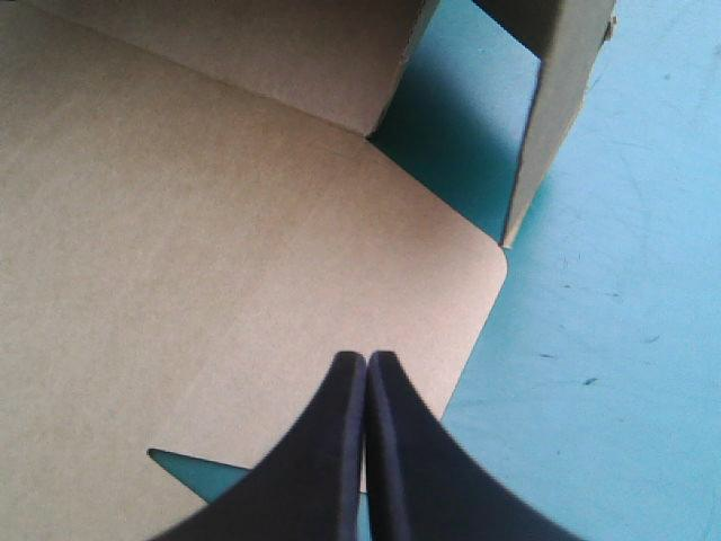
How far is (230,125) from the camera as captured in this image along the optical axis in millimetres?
304

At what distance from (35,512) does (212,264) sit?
118mm

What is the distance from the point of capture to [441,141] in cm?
29.1

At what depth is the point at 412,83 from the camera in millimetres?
313

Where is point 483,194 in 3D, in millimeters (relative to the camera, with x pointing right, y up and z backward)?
(61, 24, -273)

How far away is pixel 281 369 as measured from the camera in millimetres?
235

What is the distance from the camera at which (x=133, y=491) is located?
0.217m

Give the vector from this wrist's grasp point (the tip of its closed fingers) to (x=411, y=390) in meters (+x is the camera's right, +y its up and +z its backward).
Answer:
(0.008, 0.006, 0.022)

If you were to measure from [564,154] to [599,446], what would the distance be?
0.140 meters

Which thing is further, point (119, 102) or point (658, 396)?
point (119, 102)

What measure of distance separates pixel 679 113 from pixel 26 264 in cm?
33.5

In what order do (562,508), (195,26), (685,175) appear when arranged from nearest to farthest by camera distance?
(562,508), (685,175), (195,26)

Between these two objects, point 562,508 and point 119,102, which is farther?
point 119,102

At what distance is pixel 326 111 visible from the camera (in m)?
0.304

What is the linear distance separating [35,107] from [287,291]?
19.3 cm

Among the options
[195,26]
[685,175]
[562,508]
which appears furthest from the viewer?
[195,26]

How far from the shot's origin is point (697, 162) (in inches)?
10.83

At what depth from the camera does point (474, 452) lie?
215 millimetres

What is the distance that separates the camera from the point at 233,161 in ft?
0.956

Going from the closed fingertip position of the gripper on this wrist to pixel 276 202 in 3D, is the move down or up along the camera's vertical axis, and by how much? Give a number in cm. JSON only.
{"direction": "up", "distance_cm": 5.3}

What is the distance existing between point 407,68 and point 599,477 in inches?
8.90

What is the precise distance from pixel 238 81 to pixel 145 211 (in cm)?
9.4

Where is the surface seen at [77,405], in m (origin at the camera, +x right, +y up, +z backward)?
(-0.118, -0.067, -0.235)

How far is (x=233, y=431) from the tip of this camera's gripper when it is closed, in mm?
123

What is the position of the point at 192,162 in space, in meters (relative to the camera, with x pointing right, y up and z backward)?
(-0.088, 0.043, -0.293)

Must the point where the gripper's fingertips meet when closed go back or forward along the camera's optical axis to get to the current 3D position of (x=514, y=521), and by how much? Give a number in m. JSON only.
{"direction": "back", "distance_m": 0.059}

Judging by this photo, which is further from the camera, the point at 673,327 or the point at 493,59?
the point at 493,59
